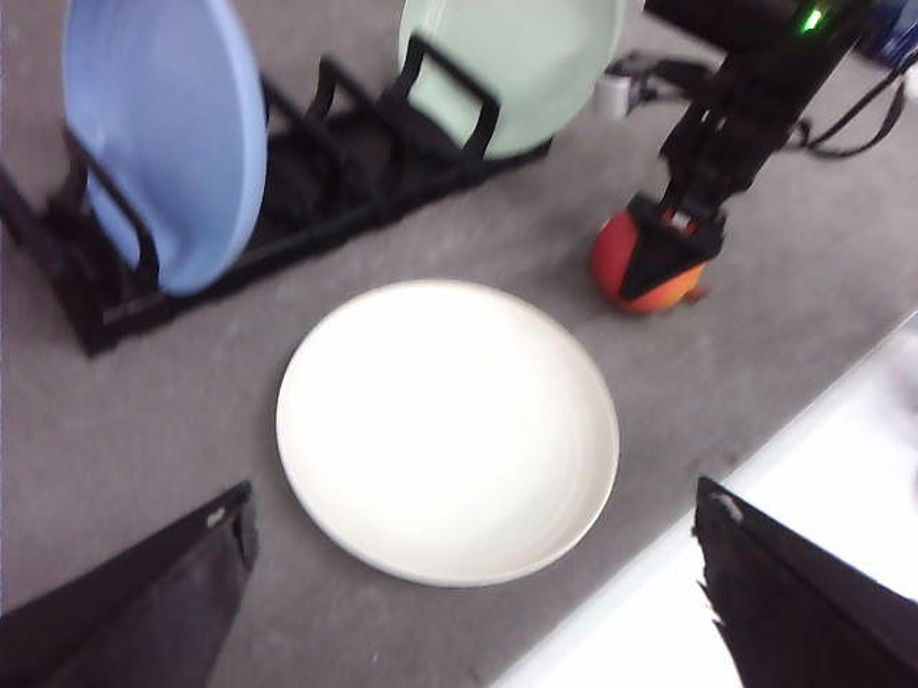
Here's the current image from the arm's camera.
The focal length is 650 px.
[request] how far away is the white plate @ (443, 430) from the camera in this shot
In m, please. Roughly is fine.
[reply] 0.41 m
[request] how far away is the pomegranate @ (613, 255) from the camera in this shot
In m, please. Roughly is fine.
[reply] 0.47 m
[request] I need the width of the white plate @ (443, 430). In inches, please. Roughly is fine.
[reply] 8 in
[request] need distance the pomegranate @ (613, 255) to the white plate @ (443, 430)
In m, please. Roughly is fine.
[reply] 0.18 m
